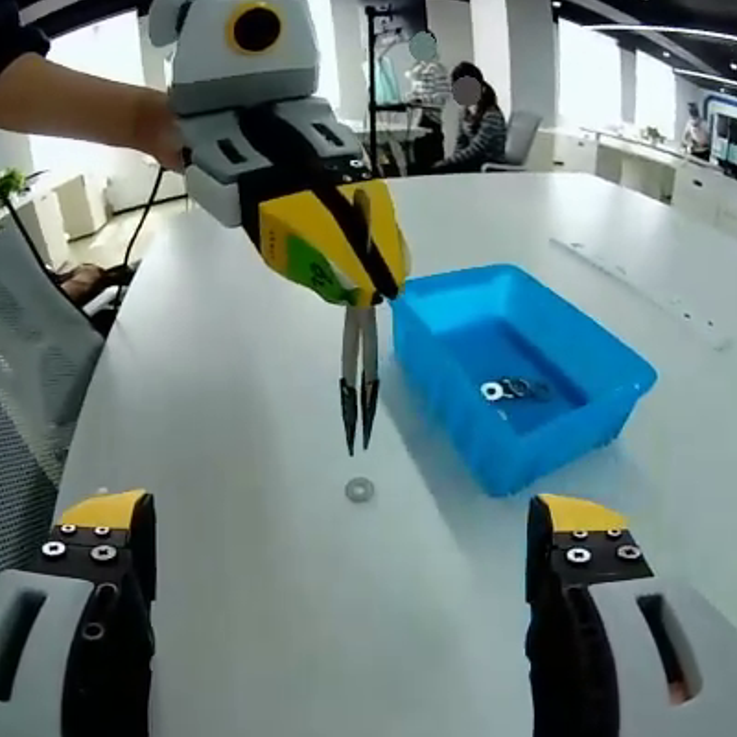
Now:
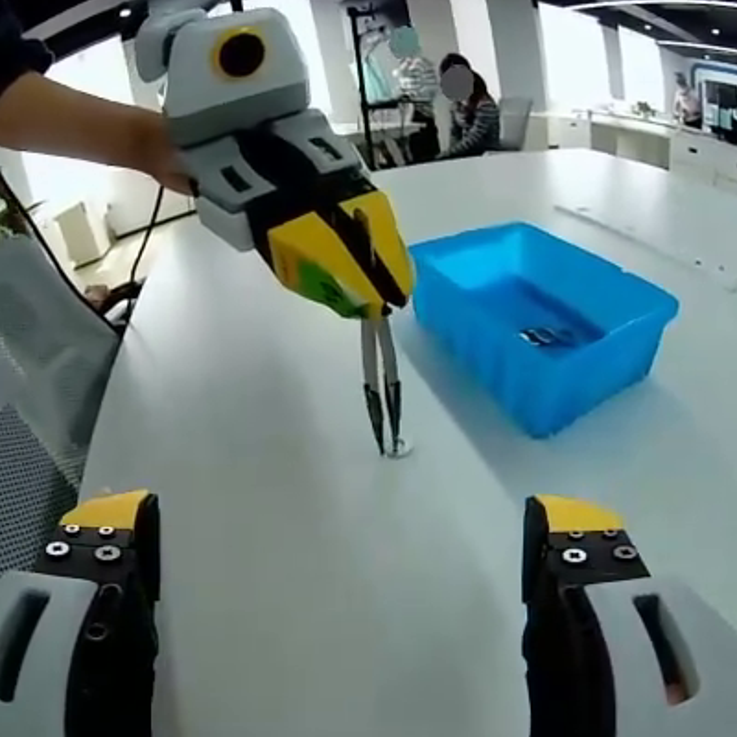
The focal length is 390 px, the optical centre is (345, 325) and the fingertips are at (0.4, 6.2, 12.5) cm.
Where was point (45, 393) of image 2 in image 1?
[29, 391]
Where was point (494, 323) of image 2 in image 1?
[469, 373]
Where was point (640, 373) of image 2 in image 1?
[608, 437]
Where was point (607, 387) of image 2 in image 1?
[571, 451]
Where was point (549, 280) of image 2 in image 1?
[532, 329]
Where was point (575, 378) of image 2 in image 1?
[540, 444]
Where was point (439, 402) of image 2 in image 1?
[406, 447]
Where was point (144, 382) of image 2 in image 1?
[125, 382]
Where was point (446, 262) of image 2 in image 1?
[430, 302]
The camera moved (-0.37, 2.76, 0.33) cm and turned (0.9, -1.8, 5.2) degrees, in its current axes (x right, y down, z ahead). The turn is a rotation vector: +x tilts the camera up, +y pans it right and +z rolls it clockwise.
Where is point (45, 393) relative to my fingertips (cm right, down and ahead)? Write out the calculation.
Match in image 1: (29, 391)
Lens distortion: too large to triangulate
Estimated depth: about 23.7 cm
Right of the camera: about -23.6 cm
Down from the camera: about 5.4 cm
Offset = (right, down, depth) - fingertips = (-23.6, 5.4, 23.7) - (0.4, 6.2, 12.5) = (-24.0, -0.8, 11.2) cm
Between the fingers? no
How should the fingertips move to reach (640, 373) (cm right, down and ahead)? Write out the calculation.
Match in image 1: (608, 437)
Lens distortion: too large to triangulate
Estimated depth: about 18.5 cm
Right of the camera: about 17.8 cm
Down from the camera: about 2.9 cm
Offset = (right, down, depth) - fingertips = (17.8, 2.9, 18.5) - (0.4, 6.2, 12.5) = (17.4, -3.3, 6.0) cm
Between the fingers? no
